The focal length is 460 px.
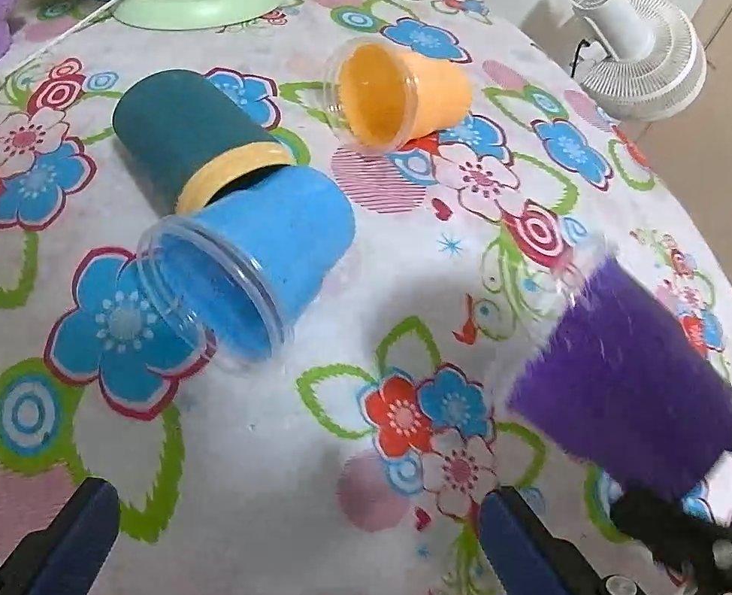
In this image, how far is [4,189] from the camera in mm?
224

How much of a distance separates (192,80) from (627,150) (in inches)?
16.10

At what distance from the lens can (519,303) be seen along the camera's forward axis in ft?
0.87

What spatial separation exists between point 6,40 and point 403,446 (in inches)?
18.95

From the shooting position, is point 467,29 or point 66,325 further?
point 467,29

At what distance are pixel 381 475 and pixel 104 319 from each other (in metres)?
0.15

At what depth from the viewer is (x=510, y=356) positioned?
0.808 ft

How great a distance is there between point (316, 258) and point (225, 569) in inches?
5.40

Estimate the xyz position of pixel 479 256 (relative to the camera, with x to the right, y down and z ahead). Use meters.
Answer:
(0.069, -0.025, 0.274)

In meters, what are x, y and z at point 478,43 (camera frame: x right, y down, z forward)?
(0.128, -0.272, 0.431)

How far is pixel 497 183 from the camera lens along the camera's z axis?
1.031 feet

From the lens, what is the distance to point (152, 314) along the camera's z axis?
0.21m

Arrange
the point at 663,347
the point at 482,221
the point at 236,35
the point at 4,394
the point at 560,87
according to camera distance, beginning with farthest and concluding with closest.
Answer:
1. the point at 560,87
2. the point at 236,35
3. the point at 482,221
4. the point at 4,394
5. the point at 663,347

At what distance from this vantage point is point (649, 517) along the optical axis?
113 millimetres

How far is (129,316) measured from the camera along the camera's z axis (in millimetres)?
205

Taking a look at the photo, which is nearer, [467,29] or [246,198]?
[246,198]

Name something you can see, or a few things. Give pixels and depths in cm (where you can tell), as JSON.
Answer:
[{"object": "orange cup", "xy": [397, 93]}, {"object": "white fan", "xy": [638, 48]}, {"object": "blue cup", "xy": [247, 274], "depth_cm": 15.3}, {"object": "dark teal cup", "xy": [187, 131], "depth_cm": 20.2}, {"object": "flowered cloth", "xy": [217, 469], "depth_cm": 18.2}]

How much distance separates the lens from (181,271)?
0.19m
